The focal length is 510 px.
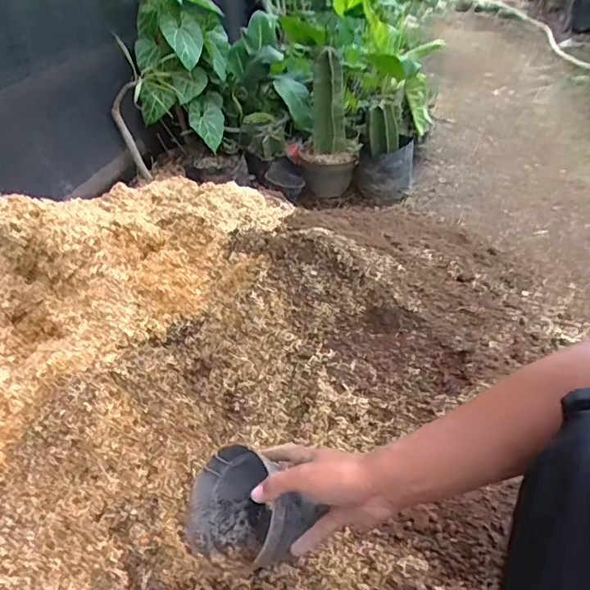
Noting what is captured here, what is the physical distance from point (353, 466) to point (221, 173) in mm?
1177

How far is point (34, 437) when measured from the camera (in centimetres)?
67.5

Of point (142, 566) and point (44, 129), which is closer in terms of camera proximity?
point (142, 566)

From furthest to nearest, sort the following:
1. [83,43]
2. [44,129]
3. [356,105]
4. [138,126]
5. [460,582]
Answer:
[356,105] > [138,126] > [83,43] > [44,129] > [460,582]

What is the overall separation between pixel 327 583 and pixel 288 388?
0.273 metres

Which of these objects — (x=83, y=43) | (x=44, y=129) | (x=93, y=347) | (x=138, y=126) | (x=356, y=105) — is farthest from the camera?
(x=356, y=105)

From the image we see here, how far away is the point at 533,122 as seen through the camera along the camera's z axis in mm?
2295

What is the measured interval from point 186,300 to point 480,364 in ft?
1.574

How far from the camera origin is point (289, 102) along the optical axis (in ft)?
5.311

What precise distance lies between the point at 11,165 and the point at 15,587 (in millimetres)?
888

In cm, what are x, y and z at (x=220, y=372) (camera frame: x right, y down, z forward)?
(-11.6, 12.0, 78.5)

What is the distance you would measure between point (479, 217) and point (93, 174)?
1.080 metres

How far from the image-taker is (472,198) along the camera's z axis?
1582 mm

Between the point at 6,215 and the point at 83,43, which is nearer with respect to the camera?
the point at 6,215

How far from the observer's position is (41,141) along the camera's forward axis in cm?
120.0

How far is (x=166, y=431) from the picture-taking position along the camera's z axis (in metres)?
0.728

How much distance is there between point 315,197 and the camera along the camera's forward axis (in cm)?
159.0

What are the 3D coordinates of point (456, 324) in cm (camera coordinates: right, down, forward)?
(27.3, 5.0, 85.3)

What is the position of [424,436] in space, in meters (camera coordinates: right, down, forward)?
(0.117, 0.127, 0.455)

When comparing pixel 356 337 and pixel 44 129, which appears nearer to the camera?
pixel 356 337

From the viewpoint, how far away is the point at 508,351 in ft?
2.778

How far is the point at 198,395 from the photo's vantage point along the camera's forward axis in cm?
76.6

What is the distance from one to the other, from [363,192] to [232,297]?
855 mm
